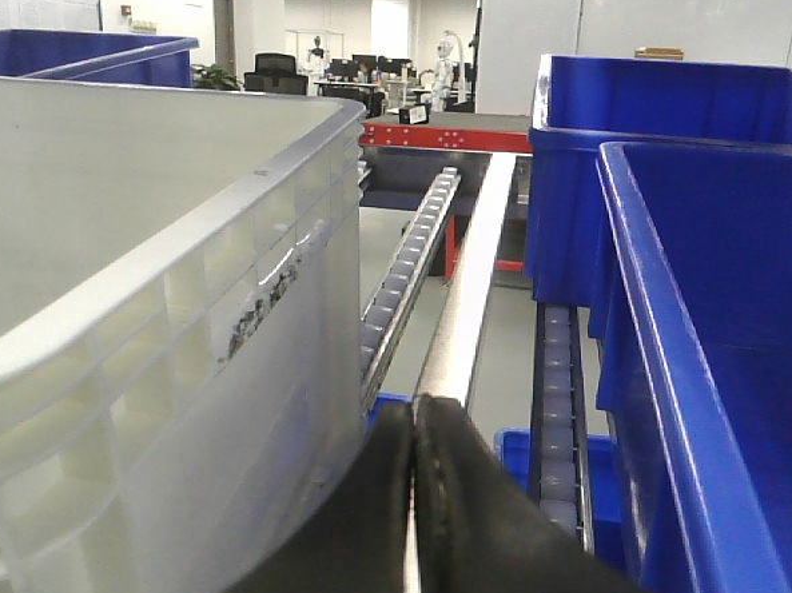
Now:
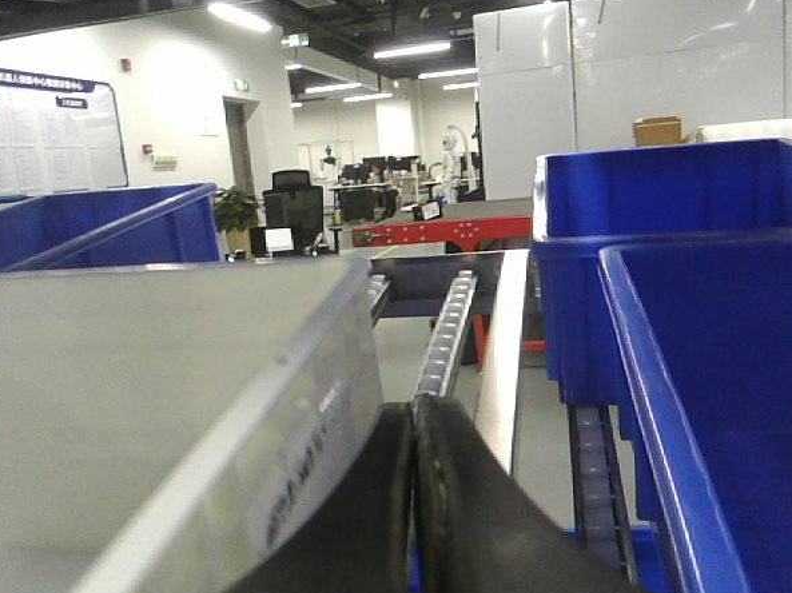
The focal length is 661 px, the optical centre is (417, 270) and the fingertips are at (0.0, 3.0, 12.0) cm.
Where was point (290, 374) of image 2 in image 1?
[271, 187]
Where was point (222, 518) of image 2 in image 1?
[182, 307]
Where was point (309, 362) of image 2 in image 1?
[291, 184]
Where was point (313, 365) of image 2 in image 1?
[294, 191]
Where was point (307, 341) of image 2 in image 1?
[291, 162]
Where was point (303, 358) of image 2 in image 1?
[286, 176]
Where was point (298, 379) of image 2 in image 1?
[278, 198]
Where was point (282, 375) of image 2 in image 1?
[262, 186]
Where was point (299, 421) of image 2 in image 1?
[274, 242]
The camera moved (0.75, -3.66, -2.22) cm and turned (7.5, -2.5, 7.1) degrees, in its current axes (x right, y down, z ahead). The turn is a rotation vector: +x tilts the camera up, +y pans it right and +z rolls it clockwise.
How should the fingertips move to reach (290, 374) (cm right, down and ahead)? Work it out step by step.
Same point in image 1: (271, 187)
Lens distortion: small
With the camera's turn undone = (271, 187) rotated by (-7.5, 2.5, -7.1) degrees = (298, 291)
Shift in y = 291 - 374 = -83 px
Pixels from centre = 291 - 270 = 21 px
Depth = (focal length × move down - pixels from centre × move ahead) / shift = (661 × (-3.66) - 21 × (-2.22)) / (-83) = (-2419.26 - (-46.62)) / (-83) = -2372.64 / (-83) = 28.6 cm
Right of the camera = (x - centre x) × depth / focal length = (290 - 417) × 28.6 / 661 = -5.5 cm
Down from the camera = (y - centre y) × depth / focal length = (374 - 270) × 28.6 / 661 = 4.5 cm
Offset = (right, down, depth) - fingertips = (-5.5, 4.5, 28.6) - (0.0, 3.0, 12.0) = (-5.5, 1.5, 16.6) cm
Between the fingers? no
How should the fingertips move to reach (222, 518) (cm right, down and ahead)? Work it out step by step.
Same point in image 1: (182, 307)
Lens distortion: small
With the camera's turn undone = (182, 307) rotated by (-7.5, 2.5, -7.1) degrees = (222, 421)
Shift in y = 421 - 518 = -97 px
Pixels from centre = 421 - 270 = 151 px
Depth = (focal length × move down - pixels from centre × move ahead) / shift = (661 × (-3.66) - 151 × (-2.22)) / (-97) = (-2419.26 - (-335.22)) / (-97) = -2084.04 / (-97) = 21.5 cm
Right of the camera = (x - centre x) × depth / focal length = (222 - 417) × 21.5 / 661 = -6.3 cm
Down from the camera = (y - centre y) × depth / focal length = (518 - 270) × 21.5 / 661 = 8.1 cm
Offset = (right, down, depth) - fingertips = (-6.3, 8.1, 21.5) - (0.0, 3.0, 12.0) = (-6.3, 5.1, 9.5) cm
Between the fingers? no
